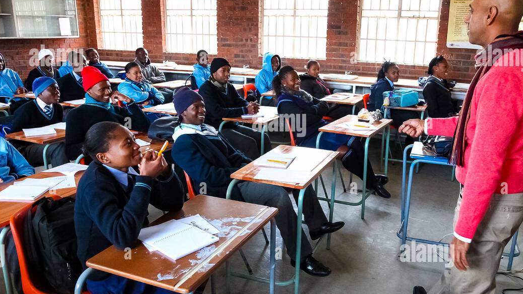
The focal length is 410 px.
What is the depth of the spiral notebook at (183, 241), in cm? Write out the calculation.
Opposite edges: (147, 249), (216, 228)
True size ≈ 28.9 cm
Size in the image = √((216 - 147)² + (249 - 228)²) = 72 px
Depth = focal length · true size / size in the image = 410 · 28.9 / 72 = 164.6 cm
